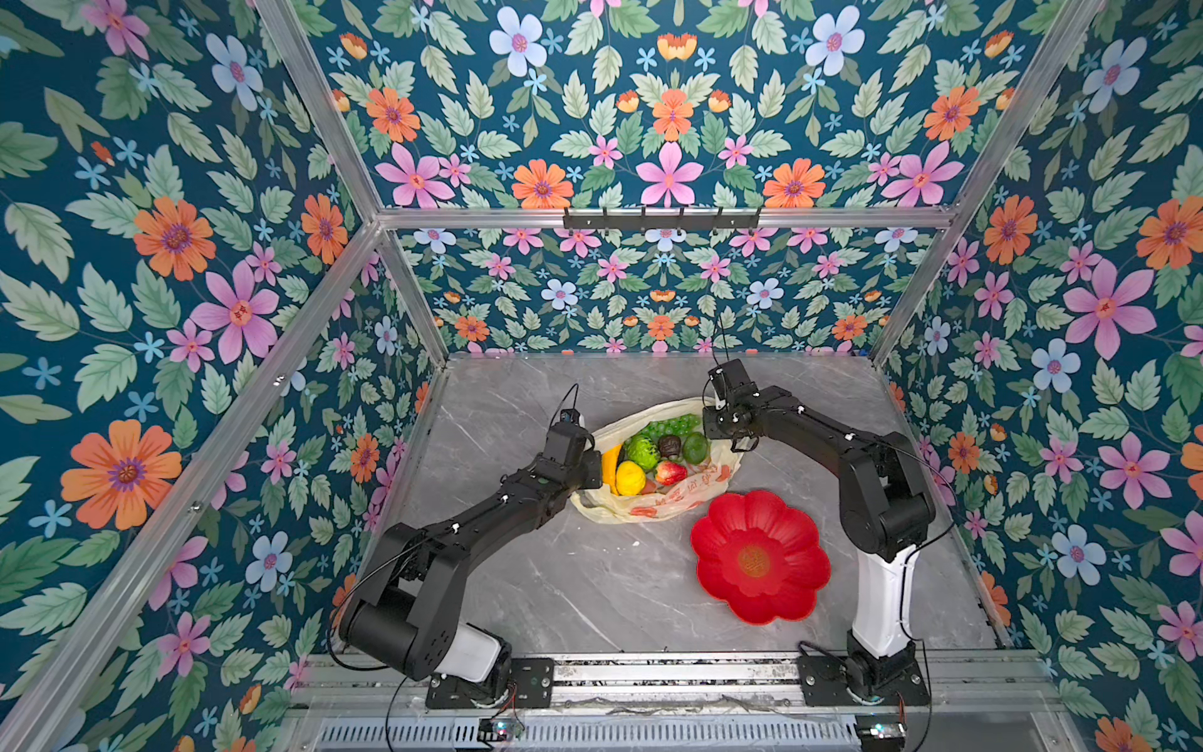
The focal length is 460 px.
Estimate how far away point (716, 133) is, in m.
0.835
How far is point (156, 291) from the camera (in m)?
0.542
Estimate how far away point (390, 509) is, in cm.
100.6
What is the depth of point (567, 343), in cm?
124.5
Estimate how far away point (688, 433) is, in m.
1.041
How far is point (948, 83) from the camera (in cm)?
77.7
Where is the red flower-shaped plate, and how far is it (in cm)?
(760, 556), 89.1 cm
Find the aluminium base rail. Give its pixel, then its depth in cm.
(603, 704), 73.8 cm
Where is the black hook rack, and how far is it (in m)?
(605, 222), 0.935 m
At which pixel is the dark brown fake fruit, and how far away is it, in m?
(670, 446), 0.997 m
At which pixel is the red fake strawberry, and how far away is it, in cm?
(668, 472), 96.3 cm
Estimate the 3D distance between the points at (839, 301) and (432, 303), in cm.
101.1
